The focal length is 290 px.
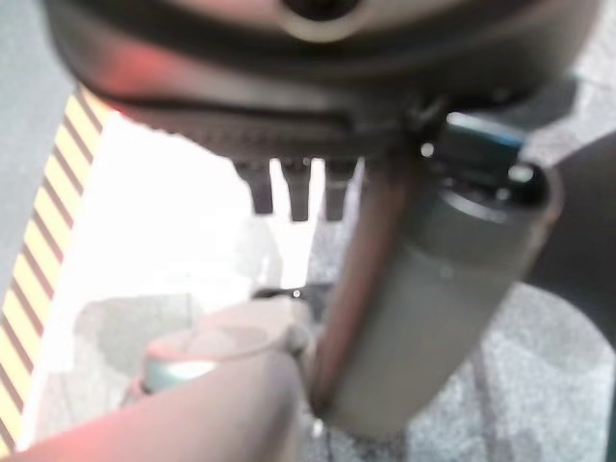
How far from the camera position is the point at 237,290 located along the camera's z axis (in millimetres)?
499

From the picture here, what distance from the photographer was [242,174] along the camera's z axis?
126mm

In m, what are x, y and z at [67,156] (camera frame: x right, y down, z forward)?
(-0.448, -0.154, 0.514)

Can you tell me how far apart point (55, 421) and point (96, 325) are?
6.09 inches

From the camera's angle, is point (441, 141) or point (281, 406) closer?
point (441, 141)

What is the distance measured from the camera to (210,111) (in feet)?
0.172

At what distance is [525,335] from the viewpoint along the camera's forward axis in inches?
20.38

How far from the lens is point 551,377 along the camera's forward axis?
513mm

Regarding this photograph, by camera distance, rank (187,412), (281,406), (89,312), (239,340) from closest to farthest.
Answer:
1. (187,412)
2. (281,406)
3. (239,340)
4. (89,312)

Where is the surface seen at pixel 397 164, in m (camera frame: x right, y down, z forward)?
(0.016, -0.016, 0.061)

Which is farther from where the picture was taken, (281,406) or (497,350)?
(497,350)

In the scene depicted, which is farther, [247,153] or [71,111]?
[71,111]

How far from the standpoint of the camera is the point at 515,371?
0.508m

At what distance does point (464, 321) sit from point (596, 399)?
27.53 inches

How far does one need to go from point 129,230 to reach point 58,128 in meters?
0.231

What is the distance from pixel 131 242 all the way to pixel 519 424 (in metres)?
0.733

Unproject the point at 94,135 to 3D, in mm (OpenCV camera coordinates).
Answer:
(-406, -194, 522)

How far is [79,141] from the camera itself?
1.701 feet

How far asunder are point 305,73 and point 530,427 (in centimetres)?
67.4

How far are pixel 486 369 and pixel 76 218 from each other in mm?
750

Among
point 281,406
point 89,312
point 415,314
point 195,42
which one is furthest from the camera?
point 89,312

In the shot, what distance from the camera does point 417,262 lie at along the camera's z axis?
0.055m

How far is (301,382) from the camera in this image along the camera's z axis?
0.504 feet
